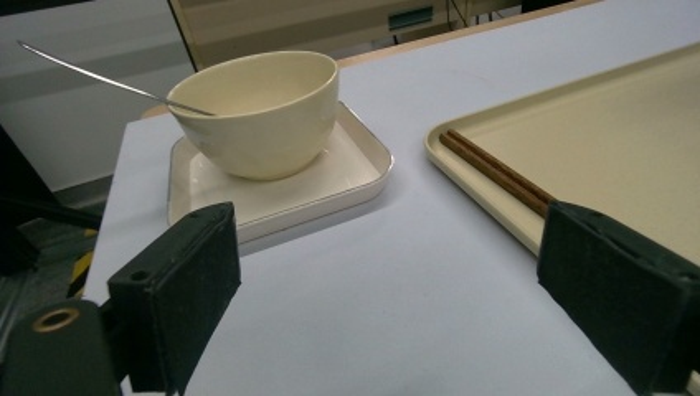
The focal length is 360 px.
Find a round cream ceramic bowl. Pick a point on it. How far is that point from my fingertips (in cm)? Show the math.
Where the fingertips would meet: at (383, 218), depth ≈ 11.2 cm
Round cream ceramic bowl: at (268, 93), depth ≈ 30.4 cm
Ahead = object depth − fingertip depth = 30.4 − 11.2 = 19.2 cm
Right of the fingertips ≈ -8.0 cm
Down from the fingertips ≈ -9.5 cm
Straight-line distance = √(ahead² + right² + down²) = √(19.2² + (-8.0)² + (-9.5)²) = 22.9 cm
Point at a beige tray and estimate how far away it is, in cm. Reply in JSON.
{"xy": [598, 137], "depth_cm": 26.0}
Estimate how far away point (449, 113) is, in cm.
32.1
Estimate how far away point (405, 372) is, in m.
0.149
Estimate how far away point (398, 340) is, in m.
0.160
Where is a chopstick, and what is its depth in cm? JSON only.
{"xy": [497, 170], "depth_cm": 23.3}
